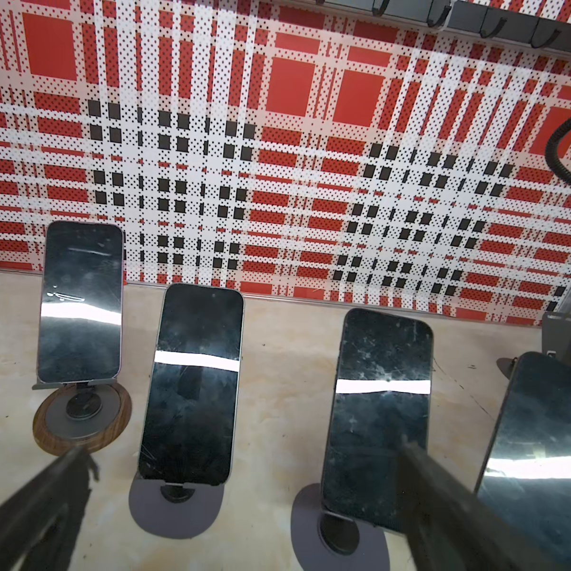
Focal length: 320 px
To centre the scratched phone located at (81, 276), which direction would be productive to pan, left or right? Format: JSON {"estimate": "left"}
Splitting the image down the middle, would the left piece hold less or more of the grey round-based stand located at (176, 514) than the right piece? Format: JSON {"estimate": "more"}
